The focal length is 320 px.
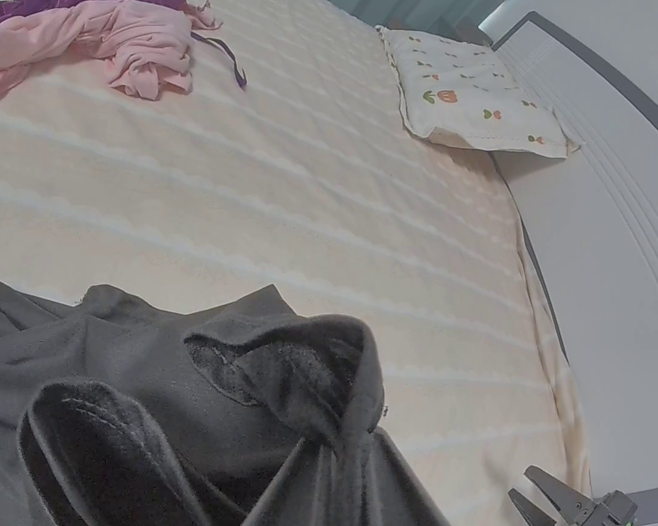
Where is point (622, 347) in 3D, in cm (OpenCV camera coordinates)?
(52.1, 15.2, 42.1)

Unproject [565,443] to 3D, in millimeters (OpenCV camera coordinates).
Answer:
(413, 318, 423)

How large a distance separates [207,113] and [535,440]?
65.4 cm

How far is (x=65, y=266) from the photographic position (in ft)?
0.678

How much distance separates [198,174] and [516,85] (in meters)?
0.898

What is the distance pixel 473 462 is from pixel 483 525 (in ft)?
0.260

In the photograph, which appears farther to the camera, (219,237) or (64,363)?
(219,237)

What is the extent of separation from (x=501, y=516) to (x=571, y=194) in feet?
2.183

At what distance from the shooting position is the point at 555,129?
63.7cm

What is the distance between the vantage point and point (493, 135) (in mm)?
639

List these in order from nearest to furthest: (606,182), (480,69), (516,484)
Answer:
(516,484) → (606,182) → (480,69)

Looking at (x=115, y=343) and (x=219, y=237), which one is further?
(x=219, y=237)

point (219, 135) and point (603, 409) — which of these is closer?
point (219, 135)

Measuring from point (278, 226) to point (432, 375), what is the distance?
245 mm

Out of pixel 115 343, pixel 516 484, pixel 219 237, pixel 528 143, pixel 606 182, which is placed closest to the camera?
pixel 115 343

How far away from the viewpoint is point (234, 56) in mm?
432

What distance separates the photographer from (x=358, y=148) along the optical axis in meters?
0.499

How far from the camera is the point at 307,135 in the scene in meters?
0.444

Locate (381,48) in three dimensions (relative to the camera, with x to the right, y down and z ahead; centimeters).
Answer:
(15.9, -67.5, 87.4)

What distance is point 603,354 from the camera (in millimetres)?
448

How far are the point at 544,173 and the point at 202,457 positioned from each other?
87.7cm

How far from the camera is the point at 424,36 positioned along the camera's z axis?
92.5 cm

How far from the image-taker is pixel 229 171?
338 millimetres
